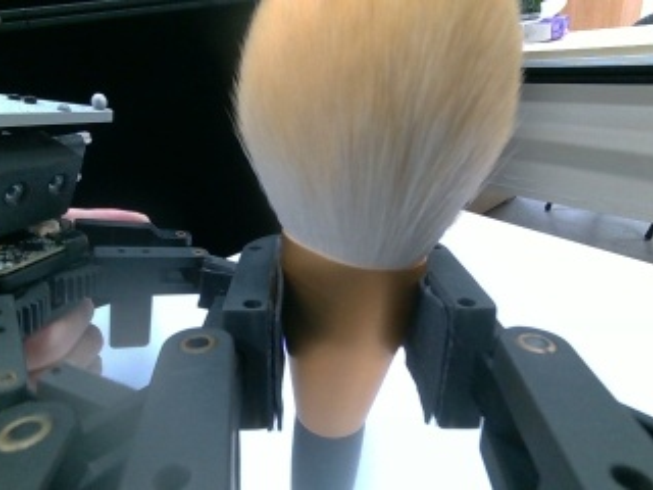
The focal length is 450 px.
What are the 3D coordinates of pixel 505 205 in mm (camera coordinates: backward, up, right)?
(-2089, 183, 822)

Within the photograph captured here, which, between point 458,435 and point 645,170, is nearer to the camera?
point 458,435

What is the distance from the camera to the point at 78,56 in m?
0.994

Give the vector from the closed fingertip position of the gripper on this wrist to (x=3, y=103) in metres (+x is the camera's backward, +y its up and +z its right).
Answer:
(-0.046, 0.059, -0.124)

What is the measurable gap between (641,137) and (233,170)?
117.2cm

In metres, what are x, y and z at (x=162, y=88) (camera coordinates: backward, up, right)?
(-1.141, 0.411, -0.433)

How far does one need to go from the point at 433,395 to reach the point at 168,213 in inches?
49.88

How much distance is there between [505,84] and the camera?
0.216 feet

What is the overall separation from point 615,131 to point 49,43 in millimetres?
1509

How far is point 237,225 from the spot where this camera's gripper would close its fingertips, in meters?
1.343

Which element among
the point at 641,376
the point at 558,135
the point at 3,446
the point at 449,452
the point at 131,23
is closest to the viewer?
the point at 3,446

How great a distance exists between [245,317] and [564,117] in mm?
1606

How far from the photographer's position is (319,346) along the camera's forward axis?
0.091 m

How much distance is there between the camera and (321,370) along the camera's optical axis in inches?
3.71

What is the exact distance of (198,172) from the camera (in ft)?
4.193

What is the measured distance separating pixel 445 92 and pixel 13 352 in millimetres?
131

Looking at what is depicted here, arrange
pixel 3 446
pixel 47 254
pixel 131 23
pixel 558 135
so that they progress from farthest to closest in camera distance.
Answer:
pixel 558 135, pixel 131 23, pixel 47 254, pixel 3 446

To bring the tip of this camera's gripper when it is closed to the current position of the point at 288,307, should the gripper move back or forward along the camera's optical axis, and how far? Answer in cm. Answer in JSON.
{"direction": "back", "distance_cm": 2.0}

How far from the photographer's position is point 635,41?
4.106ft

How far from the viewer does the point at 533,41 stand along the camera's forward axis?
5.345 feet

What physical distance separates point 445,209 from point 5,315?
0.138 m

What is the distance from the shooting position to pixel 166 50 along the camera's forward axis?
3.687ft

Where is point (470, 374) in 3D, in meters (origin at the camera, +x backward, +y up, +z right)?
(-0.077, -0.022, 0.025)

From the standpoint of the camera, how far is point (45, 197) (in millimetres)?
173

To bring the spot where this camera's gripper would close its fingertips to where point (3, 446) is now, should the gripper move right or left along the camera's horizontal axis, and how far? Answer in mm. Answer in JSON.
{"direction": "left", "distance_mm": 39}

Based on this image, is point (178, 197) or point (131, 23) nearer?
point (131, 23)

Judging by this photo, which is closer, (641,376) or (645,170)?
(641,376)
